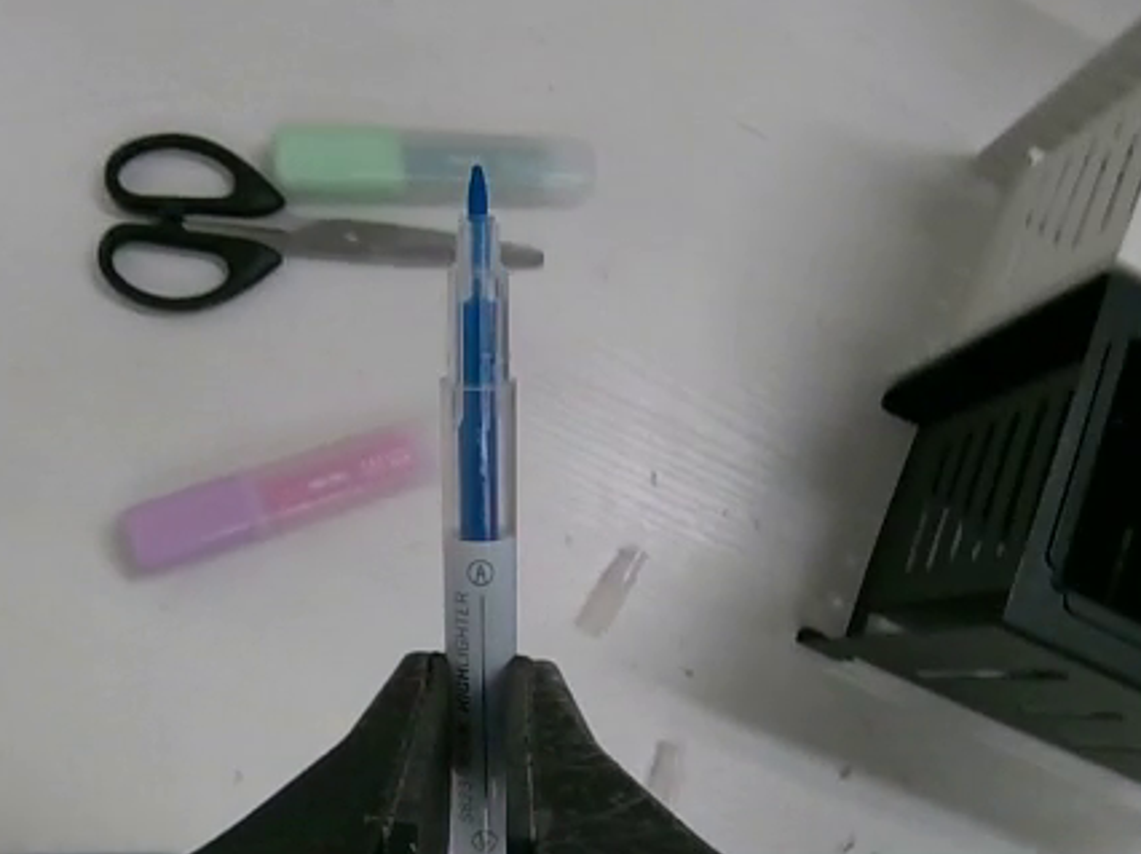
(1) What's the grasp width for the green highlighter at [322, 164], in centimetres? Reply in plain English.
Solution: From the image, the width of the green highlighter at [322, 164] is estimated at 2.5 cm.
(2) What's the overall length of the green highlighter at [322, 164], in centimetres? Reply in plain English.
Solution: Based on the photo, the length of the green highlighter at [322, 164] is estimated at 11.7 cm.
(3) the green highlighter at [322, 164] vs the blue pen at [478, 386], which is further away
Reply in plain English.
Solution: From the camera's viewpoint, the farther of the green highlighter at [322, 164] and the blue pen at [478, 386] is the green highlighter.
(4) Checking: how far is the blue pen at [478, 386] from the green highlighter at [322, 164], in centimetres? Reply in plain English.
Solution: Going straight from the blue pen at [478, 386] to the green highlighter at [322, 164] covers 27.3 cm.
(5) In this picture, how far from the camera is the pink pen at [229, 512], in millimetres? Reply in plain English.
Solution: The z-distance from the camera to the pink pen at [229, 512] is 350 mm.
